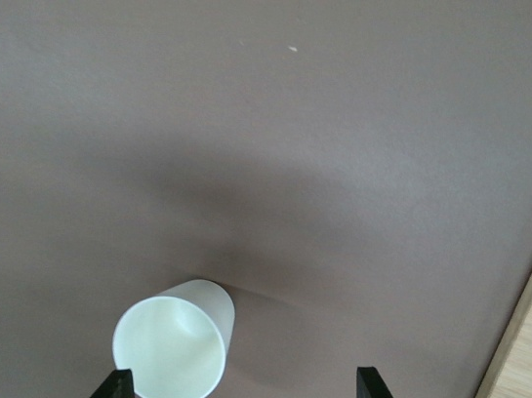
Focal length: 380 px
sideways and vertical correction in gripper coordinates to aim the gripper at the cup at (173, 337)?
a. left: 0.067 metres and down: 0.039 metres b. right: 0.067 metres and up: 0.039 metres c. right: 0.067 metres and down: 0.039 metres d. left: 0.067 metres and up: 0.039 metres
a.
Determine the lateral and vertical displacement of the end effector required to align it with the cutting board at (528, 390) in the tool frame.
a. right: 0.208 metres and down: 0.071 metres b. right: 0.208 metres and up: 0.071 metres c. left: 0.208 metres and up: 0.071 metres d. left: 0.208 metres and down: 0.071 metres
a.
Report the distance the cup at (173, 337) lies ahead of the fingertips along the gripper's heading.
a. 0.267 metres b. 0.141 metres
b.
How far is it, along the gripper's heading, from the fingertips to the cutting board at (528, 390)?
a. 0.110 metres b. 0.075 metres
a.
